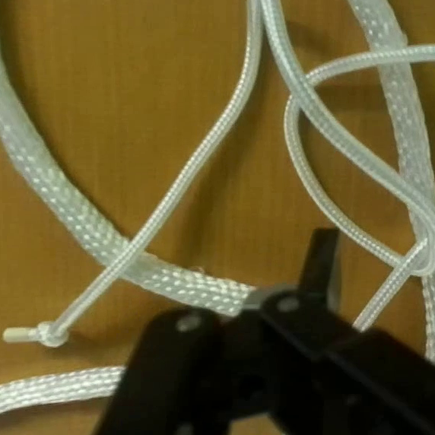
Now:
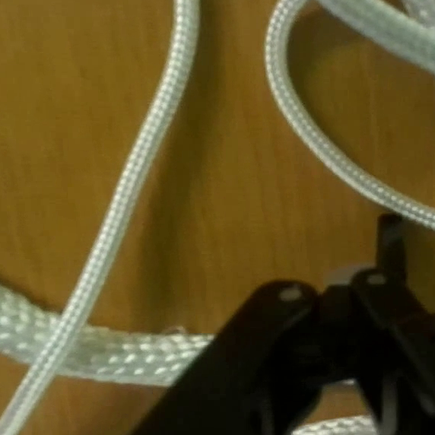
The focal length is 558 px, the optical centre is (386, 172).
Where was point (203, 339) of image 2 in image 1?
[213, 280]
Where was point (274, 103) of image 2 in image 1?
[291, 139]
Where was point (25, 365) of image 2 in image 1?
[103, 266]
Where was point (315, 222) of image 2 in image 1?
[302, 222]
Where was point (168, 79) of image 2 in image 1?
[227, 111]
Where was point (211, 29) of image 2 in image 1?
[262, 84]
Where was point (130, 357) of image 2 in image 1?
[165, 278]
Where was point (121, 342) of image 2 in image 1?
[162, 267]
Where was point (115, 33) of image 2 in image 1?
[203, 75]
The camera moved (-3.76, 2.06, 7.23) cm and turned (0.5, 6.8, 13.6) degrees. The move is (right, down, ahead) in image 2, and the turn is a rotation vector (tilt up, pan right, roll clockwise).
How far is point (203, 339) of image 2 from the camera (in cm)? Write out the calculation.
Match in image 1: (213, 280)
Lens distortion: small
Without the rotation = (213, 280) rotated by (-0.5, -6.8, -13.6) degrees = (170, 337)
Parallax in x = 170 − 203 = -33 px
Pixels from centre = 170 − 386 = -216 px
Depth = (focal length × move right − pixels from centre × move ahead) ÷ parallax = (558 × (-3.76) − (-216) × 7.23) ÷ (-33) = (-2098.08 − (-1561.68)) ÷ (-33) = -536.4 ÷ (-33) = 16.3 cm
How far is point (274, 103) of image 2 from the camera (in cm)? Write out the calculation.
Match in image 1: (291, 139)
Lens distortion: small
Without the rotation = (291, 139) rotated by (-0.5, -6.8, -13.6) degrees = (217, 175)
Parallax in y = 175 − 103 = 72 px
Pixels from centre = 175 − 172 = 3 px
Depth = (focal length × move down − pixels from centre × move ahead) ÷ parallax = (558 × 2.06 − 3 × 7.23) ÷ 72 = (1149.48 − 21.69) ÷ 72 = 1127.79 ÷ 72 = 15.7 cm
